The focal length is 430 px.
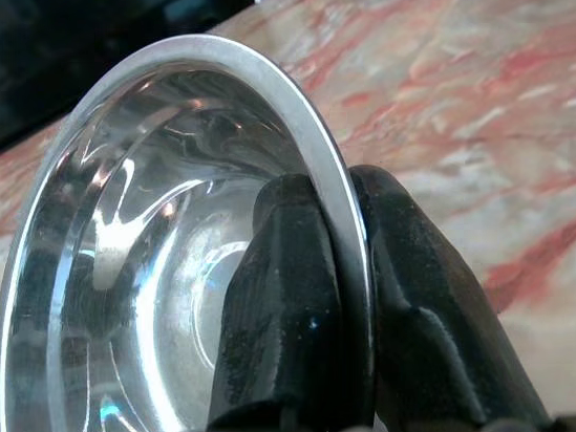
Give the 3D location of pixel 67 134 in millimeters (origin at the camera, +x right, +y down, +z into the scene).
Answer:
(-69, -26, 133)

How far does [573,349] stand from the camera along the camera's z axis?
13.6 cm

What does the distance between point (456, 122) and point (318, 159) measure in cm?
21.0

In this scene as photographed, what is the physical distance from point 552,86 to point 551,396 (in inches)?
7.32

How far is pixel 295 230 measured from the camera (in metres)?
0.06

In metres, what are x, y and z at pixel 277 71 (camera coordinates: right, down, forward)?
(-0.002, -0.028, 0.083)

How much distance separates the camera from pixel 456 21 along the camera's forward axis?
0.36 m

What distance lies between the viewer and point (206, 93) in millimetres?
115

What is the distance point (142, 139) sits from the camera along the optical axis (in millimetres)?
139

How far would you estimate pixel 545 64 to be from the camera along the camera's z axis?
0.26m

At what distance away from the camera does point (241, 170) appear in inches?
5.20

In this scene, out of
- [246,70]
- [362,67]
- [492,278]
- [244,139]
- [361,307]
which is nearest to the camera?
[361,307]

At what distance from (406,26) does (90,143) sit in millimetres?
362

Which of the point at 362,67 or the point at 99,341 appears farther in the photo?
the point at 362,67

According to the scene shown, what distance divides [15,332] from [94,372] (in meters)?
0.03

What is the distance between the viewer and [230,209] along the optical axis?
0.453 ft

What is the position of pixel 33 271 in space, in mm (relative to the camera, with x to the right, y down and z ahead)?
(-88, 19, 147)

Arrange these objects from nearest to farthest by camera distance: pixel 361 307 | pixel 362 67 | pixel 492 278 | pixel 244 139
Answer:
1. pixel 361 307
2. pixel 244 139
3. pixel 492 278
4. pixel 362 67

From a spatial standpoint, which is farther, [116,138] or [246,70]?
[116,138]

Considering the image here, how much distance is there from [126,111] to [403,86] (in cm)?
24.2

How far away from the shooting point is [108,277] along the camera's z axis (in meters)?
0.15

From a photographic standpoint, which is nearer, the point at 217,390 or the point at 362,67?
the point at 217,390
